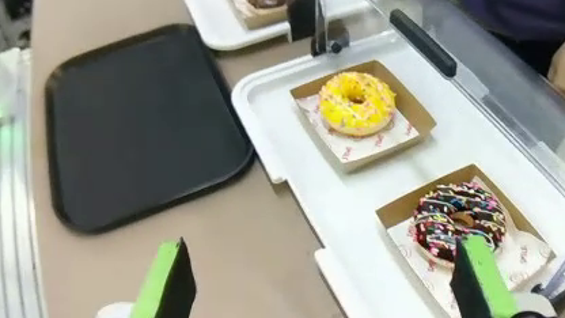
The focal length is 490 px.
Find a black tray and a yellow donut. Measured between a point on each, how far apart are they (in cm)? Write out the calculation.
Black tray: pixel (146, 132), depth: about 59.6 cm
Yellow donut: pixel (357, 103), depth: about 61.3 cm
Offset in the image plane: about 27.6 cm
Depth offset = 61.3 - 59.6 = 1.7 cm
Straight-line distance = sqrt(offset in the image plane^2 + depth offset^2) = sqrt(27.6^2 + 1.7^2) = 27.7 cm
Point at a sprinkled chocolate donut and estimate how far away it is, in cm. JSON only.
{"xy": [451, 212], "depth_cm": 47.2}
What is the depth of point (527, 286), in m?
0.424
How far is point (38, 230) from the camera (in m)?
0.476
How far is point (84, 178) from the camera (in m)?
0.538
